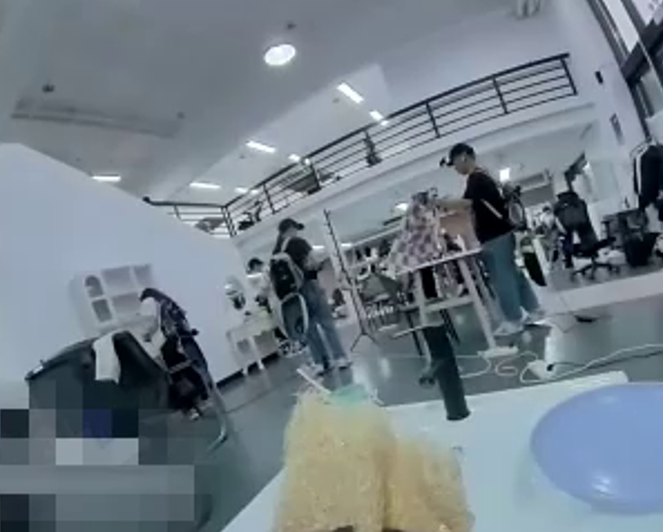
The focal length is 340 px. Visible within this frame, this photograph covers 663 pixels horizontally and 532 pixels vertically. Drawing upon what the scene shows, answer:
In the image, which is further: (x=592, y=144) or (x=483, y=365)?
(x=592, y=144)

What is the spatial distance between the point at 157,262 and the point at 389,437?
4.814 metres

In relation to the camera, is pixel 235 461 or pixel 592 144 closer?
pixel 235 461

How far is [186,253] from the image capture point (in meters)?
4.884

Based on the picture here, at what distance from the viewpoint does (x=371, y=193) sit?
6549mm

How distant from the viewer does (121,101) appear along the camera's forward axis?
19.210 feet

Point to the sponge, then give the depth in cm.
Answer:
(358,457), 9.6 cm

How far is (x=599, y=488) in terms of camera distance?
0.740 feet

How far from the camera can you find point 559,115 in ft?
15.877

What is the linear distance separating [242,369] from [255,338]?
1.745 feet

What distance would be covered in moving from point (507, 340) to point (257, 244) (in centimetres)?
571.2

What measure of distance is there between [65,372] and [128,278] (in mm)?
2023

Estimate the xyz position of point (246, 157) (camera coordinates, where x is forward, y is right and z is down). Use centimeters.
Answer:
(780.9, -190.6, -248.0)

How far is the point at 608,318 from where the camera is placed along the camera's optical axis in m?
1.957

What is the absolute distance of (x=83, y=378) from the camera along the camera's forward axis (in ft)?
6.361

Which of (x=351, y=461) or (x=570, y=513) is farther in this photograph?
(x=570, y=513)

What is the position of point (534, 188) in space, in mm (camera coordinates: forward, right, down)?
(6977, 4449, -1935)

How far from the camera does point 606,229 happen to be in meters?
3.906
